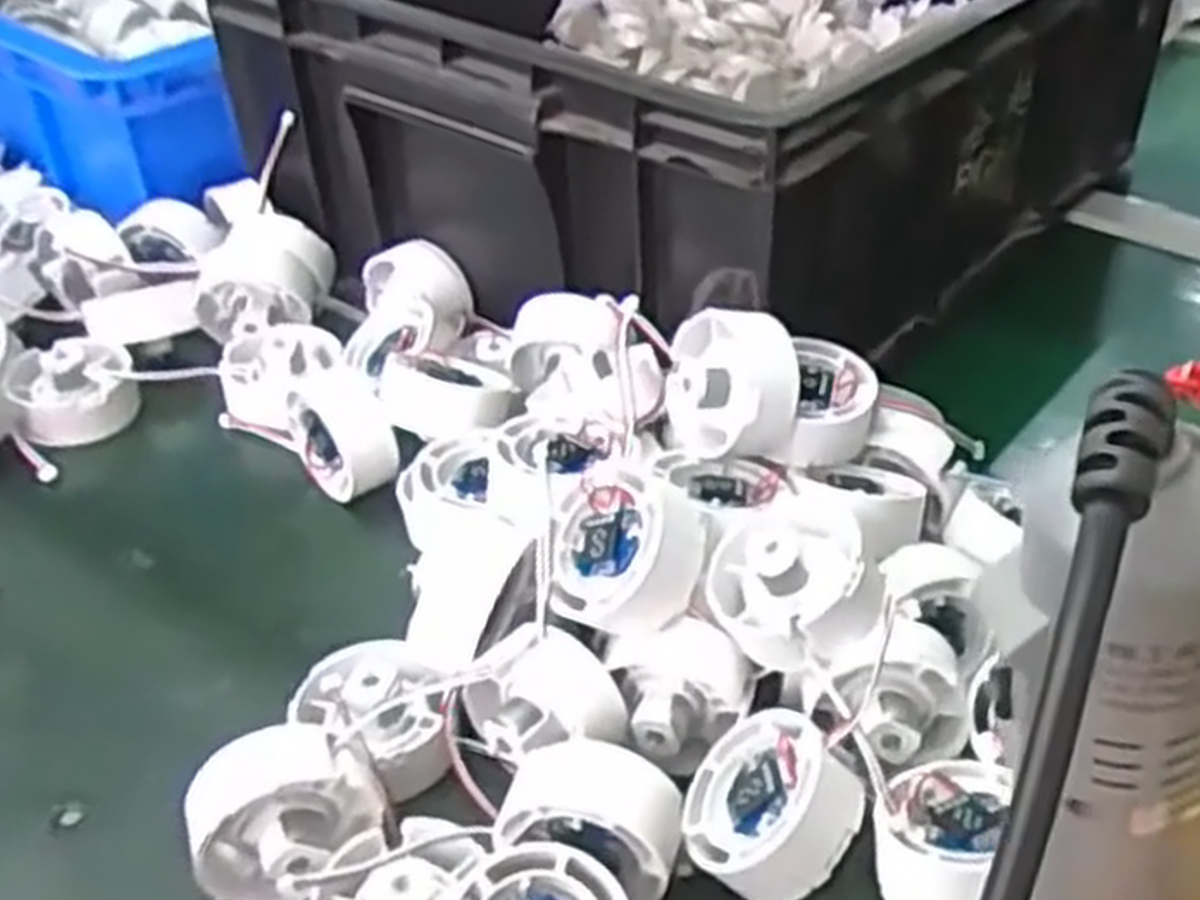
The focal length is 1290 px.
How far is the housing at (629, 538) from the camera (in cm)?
43.3
